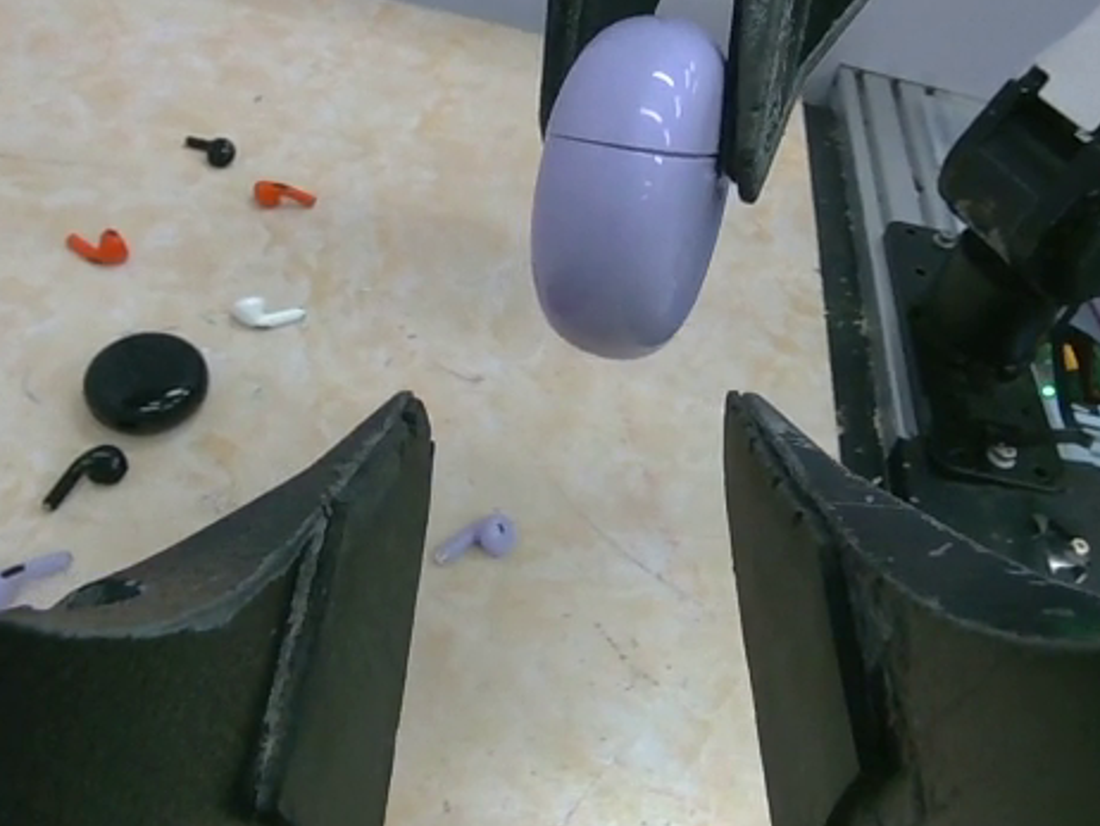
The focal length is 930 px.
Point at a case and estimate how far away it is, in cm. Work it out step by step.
Pixel: (625, 191)
Edges: (600, 356), (664, 19)
Size in pixels = sqrt((664 - 600)^2 + (356 - 19)^2) = 343 px
Real size: about 4.6 cm
Depth = focal length * real size / size in pixels = 930 * 4.6 / 343 = 12.5 cm
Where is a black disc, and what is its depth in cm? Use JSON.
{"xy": [146, 384], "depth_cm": 38.3}
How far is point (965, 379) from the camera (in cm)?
49.1
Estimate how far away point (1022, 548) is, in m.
0.422
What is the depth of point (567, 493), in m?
0.404
